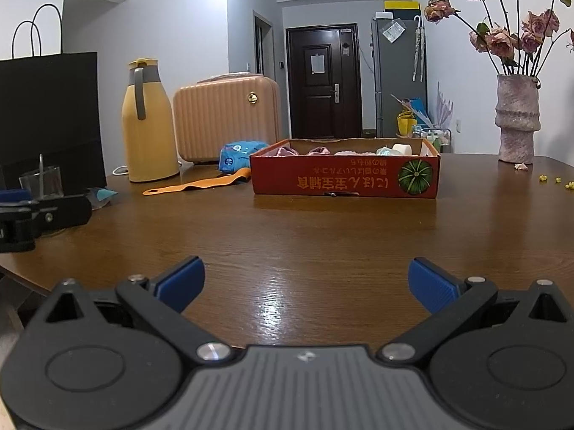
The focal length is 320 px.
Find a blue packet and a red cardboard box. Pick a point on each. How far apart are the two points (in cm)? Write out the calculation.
Blue packet: pixel (234, 156), depth ≈ 74.8 cm
Red cardboard box: pixel (307, 175), depth ≈ 53.0 cm
Gap in the image plane ≈ 18.5 cm
Depth gap = 74.8 − 53.0 = 21.8 cm
Straight-line distance = √(gap in the image plane² + depth gap²) = √(18.5² + 21.8²) = 28.6 cm
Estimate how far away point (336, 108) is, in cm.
499.7
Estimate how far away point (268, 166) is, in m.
0.542
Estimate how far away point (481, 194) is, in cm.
49.4
